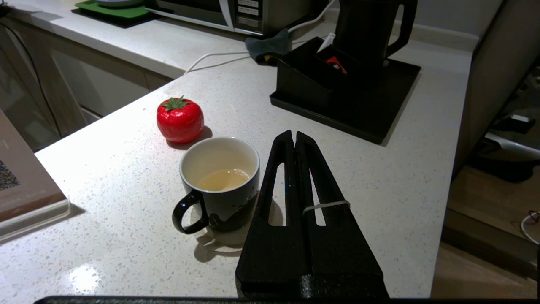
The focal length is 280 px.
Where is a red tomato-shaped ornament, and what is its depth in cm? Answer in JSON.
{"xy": [180, 118], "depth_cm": 43.8}
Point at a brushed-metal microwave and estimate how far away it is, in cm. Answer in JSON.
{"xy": [252, 17], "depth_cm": 74.5}
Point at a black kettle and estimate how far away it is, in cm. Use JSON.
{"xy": [366, 15], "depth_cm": 56.0}
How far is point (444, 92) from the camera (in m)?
0.644
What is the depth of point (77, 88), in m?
1.143
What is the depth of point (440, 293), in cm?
108.3
